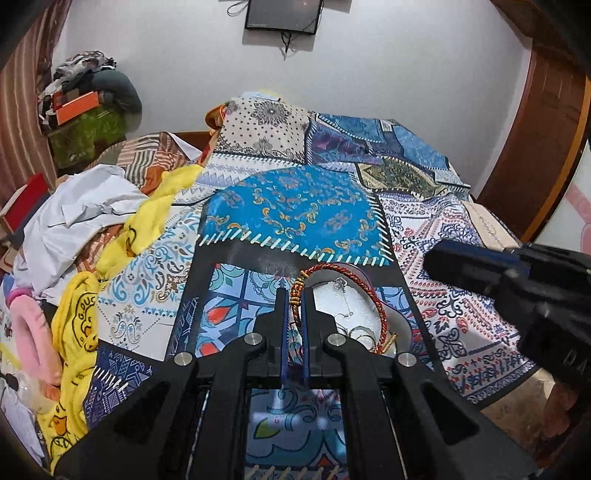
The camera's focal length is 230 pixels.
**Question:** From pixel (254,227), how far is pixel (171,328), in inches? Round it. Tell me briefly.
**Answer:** Straight-line distance, pixel (254,227) to pixel (171,328): 5 in.

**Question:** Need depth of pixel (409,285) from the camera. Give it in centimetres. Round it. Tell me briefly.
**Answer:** The camera sees pixel (409,285) at a depth of 22 cm.

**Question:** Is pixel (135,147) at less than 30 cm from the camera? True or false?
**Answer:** False

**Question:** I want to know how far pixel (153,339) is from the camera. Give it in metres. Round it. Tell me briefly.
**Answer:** Pixel (153,339) sits 0.17 m from the camera.

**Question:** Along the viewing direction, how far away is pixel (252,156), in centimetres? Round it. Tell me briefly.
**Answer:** In camera coordinates, pixel (252,156) has a depth of 50 cm.

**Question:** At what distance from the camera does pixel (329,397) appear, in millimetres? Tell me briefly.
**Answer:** Pixel (329,397) lies at roughly 133 mm from the camera.

